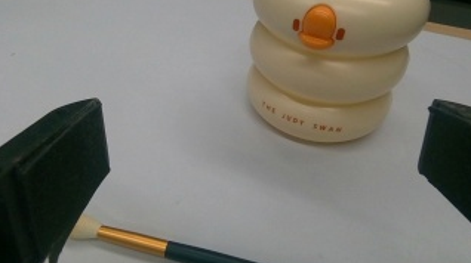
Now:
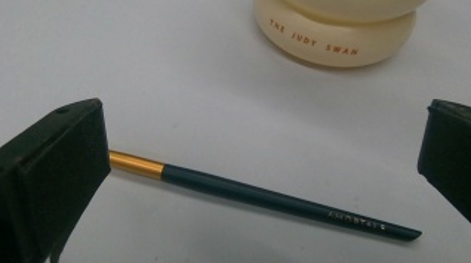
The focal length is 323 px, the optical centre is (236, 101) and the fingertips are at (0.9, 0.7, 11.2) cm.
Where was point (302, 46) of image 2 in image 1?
[292, 125]
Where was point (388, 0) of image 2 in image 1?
[364, 86]
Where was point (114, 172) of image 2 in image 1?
[119, 249]
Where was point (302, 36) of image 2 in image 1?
[291, 116]
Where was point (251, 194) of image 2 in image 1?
out of view
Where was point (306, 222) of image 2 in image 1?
out of view
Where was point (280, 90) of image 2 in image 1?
[274, 166]
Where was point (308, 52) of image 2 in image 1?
[298, 130]
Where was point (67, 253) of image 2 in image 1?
out of view
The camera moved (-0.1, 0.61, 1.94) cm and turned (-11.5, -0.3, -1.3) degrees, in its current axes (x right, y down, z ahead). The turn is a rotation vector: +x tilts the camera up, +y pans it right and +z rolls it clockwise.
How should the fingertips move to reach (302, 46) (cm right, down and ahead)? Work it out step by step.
In image 1: (292, 125)
Lens distortion: small
With the camera's turn undone = (292, 125) rotated by (11.5, 0.3, 1.3) degrees = (294, 61)
Parallax in y = 61 - 46 = 15 px
Pixels from centre = 61 - 101 = -40 px
Depth = (focal length * move down - pixels from centre * move ahead) / parallax = (323 * 0.61 - (-40) * 1.94) / 15 = (197.03 - (-77.6)) / 15 = 274.63 / 15 = 18.3 cm
Right of the camera = (x - centre x) * depth / focal length = (302 - 236) * 18.3 / 323 = 3.7 cm
Down from the camera = (y - centre y) * depth / focal length = (46 - 101) * 18.3 / 323 = -3.1 cm
From the fingertips = (right, down, depth) - fingertips = (3.7, -3.1, 18.3) - (0.9, 0.7, 11.2) = (2.8, -3.8, 7.1) cm
If I closed now, would that point be between the fingertips? no
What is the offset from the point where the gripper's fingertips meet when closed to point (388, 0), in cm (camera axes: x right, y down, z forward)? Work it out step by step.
In image 1: (364, 86)
Lens distortion: small
With the camera's turn undone = (364, 86) rotated by (11.5, 0.3, 1.3) degrees = (371, 22)
Parallax in y = 22 - 0 = 22 px
Pixels from centre = 22 - 101 = -79 px
Depth = (focal length * move down - pixels from centre * move ahead) / parallax = (323 * 0.61 - (-79) * 1.94) / 22 = (197.03 - (-153.26)) / 22 = 350.29 / 22 = 15.9 cm
Right of the camera = (x - centre x) * depth / focal length = (388 - 236) * 15.9 / 323 = 7.5 cm
Down from the camera = (y - centre y) * depth / focal length = (0 - 101) * 15.9 / 323 = -5.0 cm
From the fingertips = (right, down, depth) - fingertips = (7.5, -5.0, 15.9) - (0.9, 0.7, 11.2) = (6.6, -5.7, 4.7) cm
If I closed now, would that point be between the fingertips? no
